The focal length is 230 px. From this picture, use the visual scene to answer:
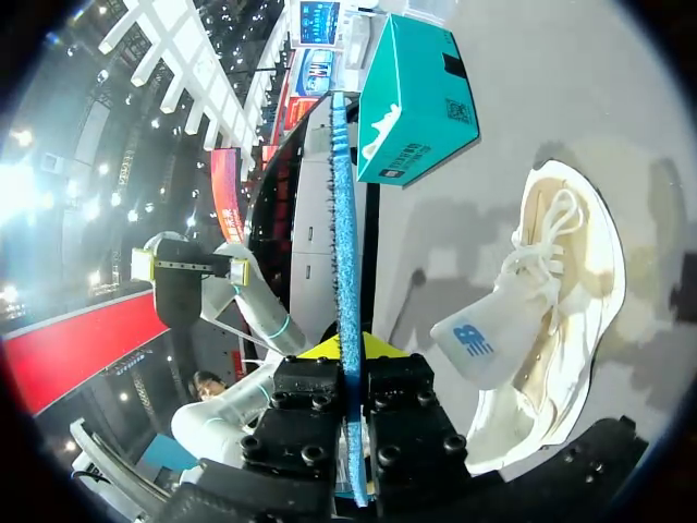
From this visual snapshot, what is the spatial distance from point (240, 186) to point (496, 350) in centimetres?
627.1

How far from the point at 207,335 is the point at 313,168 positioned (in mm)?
5636

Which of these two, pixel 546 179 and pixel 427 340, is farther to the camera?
pixel 427 340

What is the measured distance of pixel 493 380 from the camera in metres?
0.10

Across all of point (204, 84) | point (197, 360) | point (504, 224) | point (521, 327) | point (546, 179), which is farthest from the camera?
point (197, 360)

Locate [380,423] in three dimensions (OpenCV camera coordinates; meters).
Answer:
(0.009, 0.054, 0.057)

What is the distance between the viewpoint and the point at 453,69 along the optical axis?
289 mm

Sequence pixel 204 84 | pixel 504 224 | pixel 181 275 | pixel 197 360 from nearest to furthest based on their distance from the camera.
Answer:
1. pixel 181 275
2. pixel 504 224
3. pixel 204 84
4. pixel 197 360

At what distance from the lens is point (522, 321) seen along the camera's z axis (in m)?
0.11

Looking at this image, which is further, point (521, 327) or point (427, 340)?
point (427, 340)

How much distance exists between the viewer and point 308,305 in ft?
8.39

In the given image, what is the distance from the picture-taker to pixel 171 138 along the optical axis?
151.31 inches

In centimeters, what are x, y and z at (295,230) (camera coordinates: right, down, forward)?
(-63.9, -22.7, 249.8)

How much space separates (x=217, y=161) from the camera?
5.25 m

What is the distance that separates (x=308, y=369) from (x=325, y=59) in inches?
328.35

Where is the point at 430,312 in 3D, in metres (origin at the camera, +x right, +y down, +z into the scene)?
(0.164, 0.130, 0.461)

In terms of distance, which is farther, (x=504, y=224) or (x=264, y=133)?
(x=264, y=133)

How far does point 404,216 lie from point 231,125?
24.279 feet

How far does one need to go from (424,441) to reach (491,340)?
0.09 m

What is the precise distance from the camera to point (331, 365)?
0.08 m

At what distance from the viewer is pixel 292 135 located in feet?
8.13

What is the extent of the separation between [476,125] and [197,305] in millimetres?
478

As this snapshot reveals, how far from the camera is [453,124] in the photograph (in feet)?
0.95
